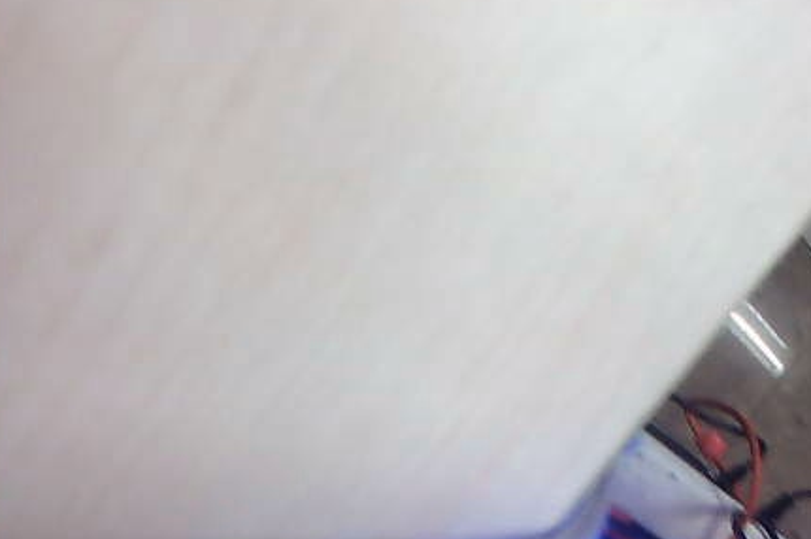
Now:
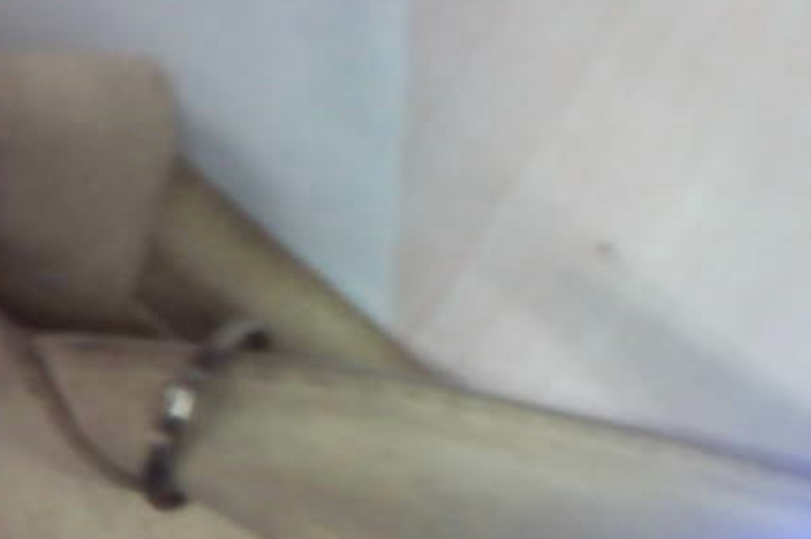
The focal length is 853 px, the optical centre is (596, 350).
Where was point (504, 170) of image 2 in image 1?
out of view
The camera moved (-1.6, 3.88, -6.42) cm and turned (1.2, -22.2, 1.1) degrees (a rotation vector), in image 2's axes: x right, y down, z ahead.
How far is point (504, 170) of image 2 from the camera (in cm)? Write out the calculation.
In image 1: out of view, so can't triangulate
Estimated depth ≈ 13.2 cm
